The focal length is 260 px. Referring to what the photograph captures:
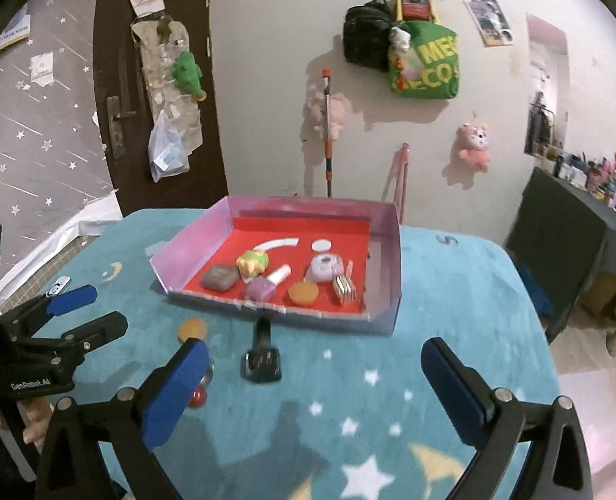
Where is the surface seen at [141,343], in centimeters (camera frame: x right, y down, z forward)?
(-21.9, 11.8, 27.3)

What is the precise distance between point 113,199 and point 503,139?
1.784 m

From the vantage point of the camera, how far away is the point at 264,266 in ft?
1.189

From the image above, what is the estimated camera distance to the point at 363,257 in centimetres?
39.2

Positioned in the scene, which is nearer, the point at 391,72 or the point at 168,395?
the point at 168,395

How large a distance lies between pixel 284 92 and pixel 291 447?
56.58 inches

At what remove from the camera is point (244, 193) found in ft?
5.263

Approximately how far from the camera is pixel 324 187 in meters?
1.451

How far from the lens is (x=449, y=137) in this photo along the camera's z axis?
1087 millimetres

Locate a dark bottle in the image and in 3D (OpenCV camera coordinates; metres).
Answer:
(262, 353), at (-0.046, 0.103, 0.242)

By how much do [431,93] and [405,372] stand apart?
1153 millimetres

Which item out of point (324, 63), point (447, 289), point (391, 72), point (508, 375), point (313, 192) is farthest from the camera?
point (313, 192)

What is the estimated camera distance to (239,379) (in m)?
0.237

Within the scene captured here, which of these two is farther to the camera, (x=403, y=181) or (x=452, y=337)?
(x=403, y=181)

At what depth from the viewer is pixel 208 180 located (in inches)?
55.02

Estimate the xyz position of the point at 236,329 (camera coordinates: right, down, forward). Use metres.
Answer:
(-0.086, 0.095, 0.293)

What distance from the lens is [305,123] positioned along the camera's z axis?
1269 millimetres

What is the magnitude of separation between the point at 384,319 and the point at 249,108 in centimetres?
141.4
